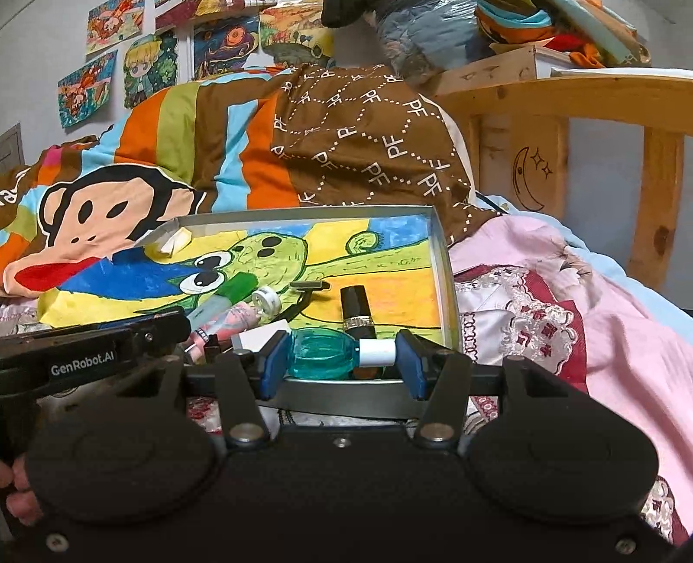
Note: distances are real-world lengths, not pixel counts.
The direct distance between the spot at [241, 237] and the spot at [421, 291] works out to 24.4 centimeters.
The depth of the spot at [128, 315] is 25.8 centimeters.
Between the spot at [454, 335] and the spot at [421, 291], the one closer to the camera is the spot at [454, 335].
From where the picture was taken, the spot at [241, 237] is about 39.8 centimeters away.
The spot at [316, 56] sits 98.4 centimeters from the camera.
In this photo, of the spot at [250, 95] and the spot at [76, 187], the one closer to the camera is the spot at [76, 187].
